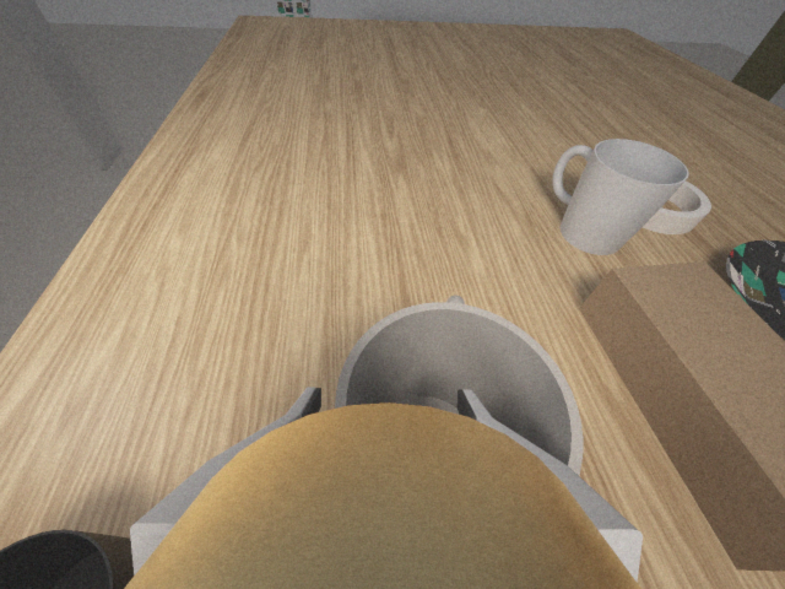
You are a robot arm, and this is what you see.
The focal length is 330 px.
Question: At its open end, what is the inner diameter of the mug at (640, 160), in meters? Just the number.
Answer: 0.077

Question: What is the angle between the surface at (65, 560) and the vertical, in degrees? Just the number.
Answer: 2

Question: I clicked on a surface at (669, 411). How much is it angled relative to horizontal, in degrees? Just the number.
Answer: 90

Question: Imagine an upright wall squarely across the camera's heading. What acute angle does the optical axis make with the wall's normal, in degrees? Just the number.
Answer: 51

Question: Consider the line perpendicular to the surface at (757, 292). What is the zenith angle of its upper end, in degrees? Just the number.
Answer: 0

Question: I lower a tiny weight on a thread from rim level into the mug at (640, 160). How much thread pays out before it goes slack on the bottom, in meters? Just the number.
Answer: 0.087

